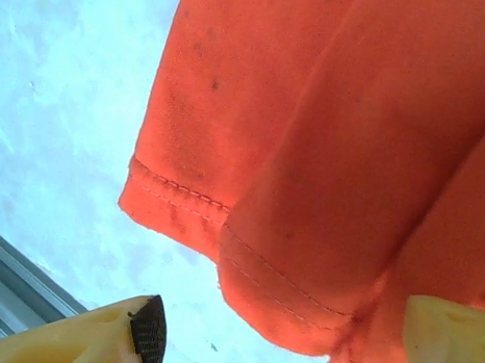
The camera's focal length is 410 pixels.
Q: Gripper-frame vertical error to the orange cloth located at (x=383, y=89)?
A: 4.6cm up.
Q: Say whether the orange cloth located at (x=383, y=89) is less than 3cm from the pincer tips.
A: No.
